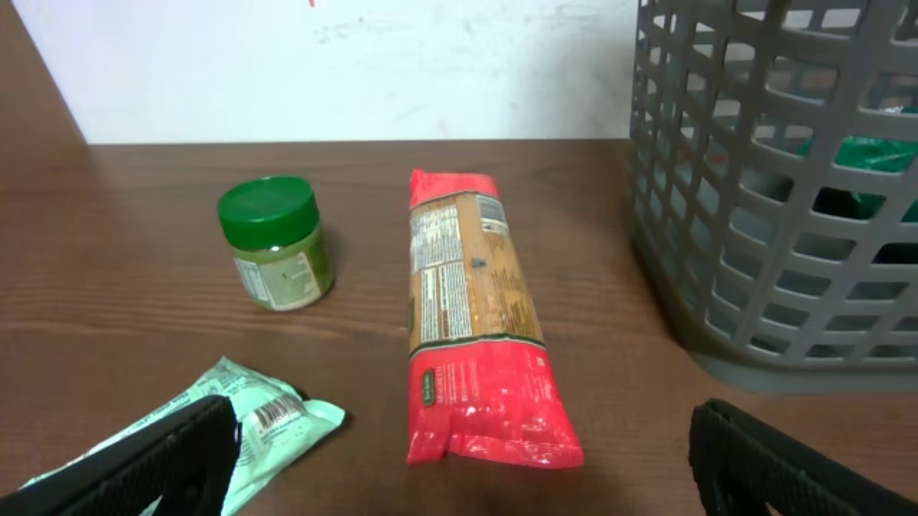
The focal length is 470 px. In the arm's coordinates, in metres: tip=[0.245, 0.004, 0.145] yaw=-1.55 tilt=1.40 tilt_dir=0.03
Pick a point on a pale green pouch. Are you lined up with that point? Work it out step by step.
Pale green pouch: pixel (284, 422)
Where the gripper would land if lowered vertically: below the image
Error right in the image ~ -0.094 m
Error up in the image ~ 0.086 m
Image right, in the arm's axes = (cos(yaw), sin(yaw)) = (cos(-1.55), sin(-1.55)) = (0.021, -1.000)
Image up, in the arm's axes = (-sin(yaw), cos(yaw)) = (1.000, 0.021)
Move = error right * image right + error up * image up = -0.094 * (0.021, -1.000) + 0.086 * (1.000, 0.021) = (0.084, 0.096) m
Goal = tip + move = (0.245, 0.004) + (0.084, 0.096) = (0.329, 0.100) m
Length of the move = sqrt(0.084**2 + 0.096**2) = 0.128 m
Lined up (within 0.02 m)? 0.128 >= 0.02, so no
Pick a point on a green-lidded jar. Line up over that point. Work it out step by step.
Green-lidded jar: pixel (266, 209)
Where the gripper would land if lowered vertically: below the image
Error right in the image ~ -0.136 m
Error up in the image ~ 0.217 m
Image right, in the arm's axes = (cos(yaw), sin(yaw)) = (cos(-1.55), sin(-1.55)) = (0.021, -1.000)
Image up, in the arm's axes = (-sin(yaw), cos(yaw)) = (1.000, 0.021)
Move = error right * image right + error up * image up = -0.136 * (0.021, -1.000) + 0.217 * (1.000, 0.021) = (0.214, 0.141) m
Goal = tip + move = (0.245, 0.004) + (0.214, 0.141) = (0.459, 0.145) m
Length of the move = sqrt(0.214**2 + 0.141**2) = 0.256 m
Lined up already (within 0.02 m)? 0.256 >= 0.02, so no
